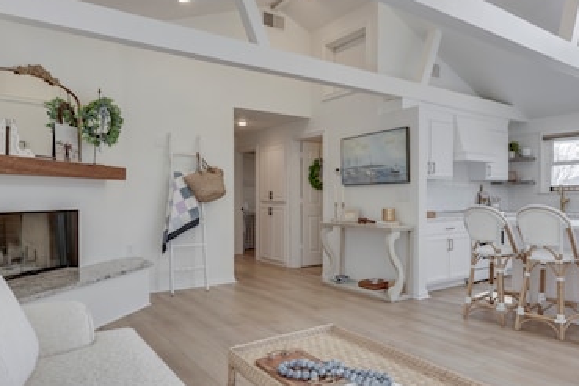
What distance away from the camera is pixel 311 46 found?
6331mm

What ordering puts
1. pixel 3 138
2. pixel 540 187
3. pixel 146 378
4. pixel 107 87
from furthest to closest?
pixel 540 187
pixel 107 87
pixel 3 138
pixel 146 378

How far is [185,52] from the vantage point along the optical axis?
133 inches

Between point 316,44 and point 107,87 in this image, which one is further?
point 316,44

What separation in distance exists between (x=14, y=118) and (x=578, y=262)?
15.6ft

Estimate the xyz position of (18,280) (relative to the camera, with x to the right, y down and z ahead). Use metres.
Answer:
(-2.14, 0.71, 3.74)

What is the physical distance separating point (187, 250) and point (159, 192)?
30.4 inches

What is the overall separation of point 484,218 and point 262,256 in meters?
4.61

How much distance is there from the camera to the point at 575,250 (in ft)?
10.1

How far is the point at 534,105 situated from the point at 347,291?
12.1ft

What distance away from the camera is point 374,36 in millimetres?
5029

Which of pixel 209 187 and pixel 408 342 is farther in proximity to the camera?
pixel 209 187

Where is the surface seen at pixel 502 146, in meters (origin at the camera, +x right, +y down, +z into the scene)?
(3.00, -0.64, 5.68)

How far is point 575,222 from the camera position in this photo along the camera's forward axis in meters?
3.52

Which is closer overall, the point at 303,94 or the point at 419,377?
the point at 419,377

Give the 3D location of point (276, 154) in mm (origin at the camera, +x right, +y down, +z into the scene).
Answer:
(-163, -621, 7247)

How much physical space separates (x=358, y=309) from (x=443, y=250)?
150 cm

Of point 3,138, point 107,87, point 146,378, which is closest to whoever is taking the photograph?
point 146,378

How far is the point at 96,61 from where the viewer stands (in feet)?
15.4

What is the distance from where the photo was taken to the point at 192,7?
4835 millimetres

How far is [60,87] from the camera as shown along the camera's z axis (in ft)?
14.1

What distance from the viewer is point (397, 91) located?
4.58 m

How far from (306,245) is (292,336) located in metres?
4.87
